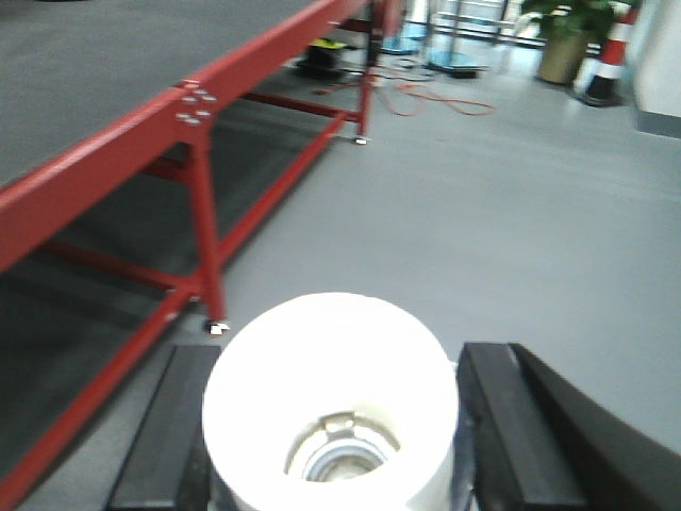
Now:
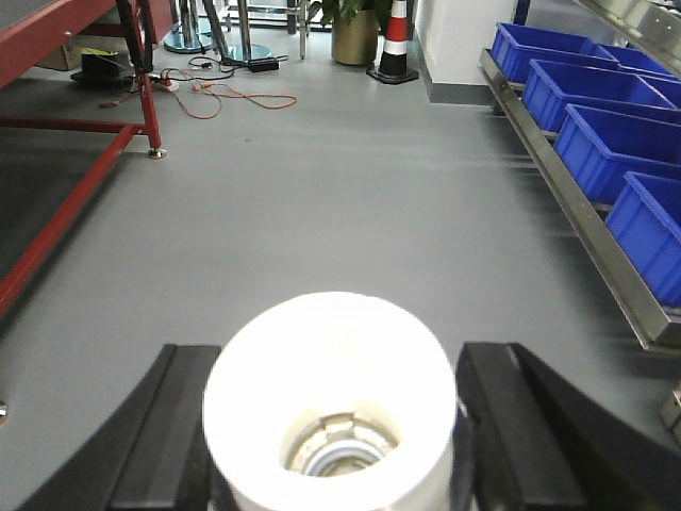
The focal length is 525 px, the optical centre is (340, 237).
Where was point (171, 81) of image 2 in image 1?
[376, 77]
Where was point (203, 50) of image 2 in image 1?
[410, 53]
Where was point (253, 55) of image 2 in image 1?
[455, 63]
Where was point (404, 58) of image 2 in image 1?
[613, 82]
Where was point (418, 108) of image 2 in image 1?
[621, 134]
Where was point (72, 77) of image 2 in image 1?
[298, 64]
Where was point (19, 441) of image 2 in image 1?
hidden
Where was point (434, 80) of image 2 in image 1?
[645, 108]
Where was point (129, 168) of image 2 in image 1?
[336, 150]
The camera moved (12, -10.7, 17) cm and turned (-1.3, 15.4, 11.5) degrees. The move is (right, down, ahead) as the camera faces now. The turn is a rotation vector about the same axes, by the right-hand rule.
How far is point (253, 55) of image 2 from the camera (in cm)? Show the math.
Same point in image 1: (455, 63)
Lens distortion: small
Corrected for the turn = (455, 63) rotated by (1.3, -15.4, -11.5) degrees = (276, 47)
Parallax in x = 276 - 253 = 23 px
Pixels from centre = 276 - 340 = -64 px
Depth = (focal length · move right - pixels from centre · move ahead) / parallax = (525 · 12 - (-64) · 17) / 23 = (6300 - (-1088)) / 23 = 7388 / 23 = 321.2 cm
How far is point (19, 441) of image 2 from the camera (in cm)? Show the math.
Same point in image 1: hidden, so can't triangulate
Estimated depth ≈ 128.9 cm
